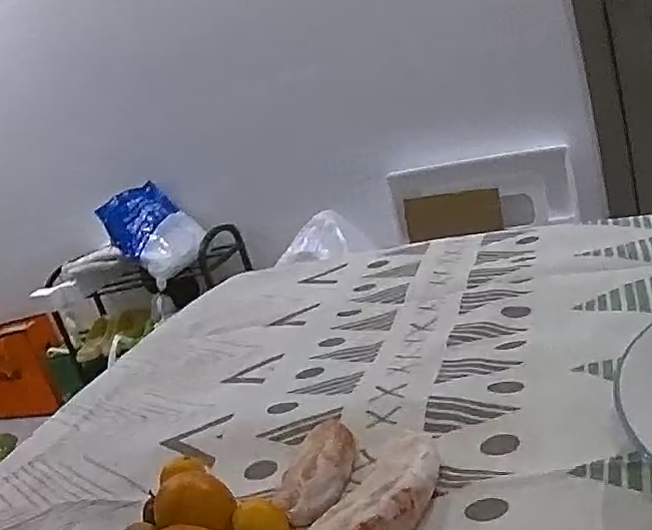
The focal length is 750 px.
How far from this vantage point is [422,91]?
1.80 meters

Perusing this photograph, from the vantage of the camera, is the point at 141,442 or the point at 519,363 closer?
the point at 519,363

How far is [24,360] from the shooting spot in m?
2.44

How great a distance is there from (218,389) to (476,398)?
7.44 inches

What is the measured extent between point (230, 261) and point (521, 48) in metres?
0.97

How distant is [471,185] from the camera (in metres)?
1.81

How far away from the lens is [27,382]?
2.48 meters

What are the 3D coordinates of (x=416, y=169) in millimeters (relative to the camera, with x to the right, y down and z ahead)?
(221, -243, 1876)

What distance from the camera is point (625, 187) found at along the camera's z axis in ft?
5.54

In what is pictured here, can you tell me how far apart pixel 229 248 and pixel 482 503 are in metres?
1.81

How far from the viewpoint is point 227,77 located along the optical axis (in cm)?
197.8

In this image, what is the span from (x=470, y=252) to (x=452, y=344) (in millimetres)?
166

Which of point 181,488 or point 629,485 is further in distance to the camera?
point 181,488

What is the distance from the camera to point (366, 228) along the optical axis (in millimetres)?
1980

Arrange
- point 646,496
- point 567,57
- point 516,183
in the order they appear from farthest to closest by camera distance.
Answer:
point 516,183 → point 567,57 → point 646,496

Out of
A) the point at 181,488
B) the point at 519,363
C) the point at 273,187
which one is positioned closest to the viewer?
the point at 181,488

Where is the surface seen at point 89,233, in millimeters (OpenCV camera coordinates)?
(-757, -121, 2328)

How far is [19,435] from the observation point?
2446 millimetres

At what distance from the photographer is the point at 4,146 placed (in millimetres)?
2332

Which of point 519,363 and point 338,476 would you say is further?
point 519,363

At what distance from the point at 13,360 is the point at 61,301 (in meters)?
0.51

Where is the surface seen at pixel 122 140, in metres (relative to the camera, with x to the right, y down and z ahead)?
(-0.607, -0.385, 2.168)

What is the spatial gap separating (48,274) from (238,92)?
3.182 ft
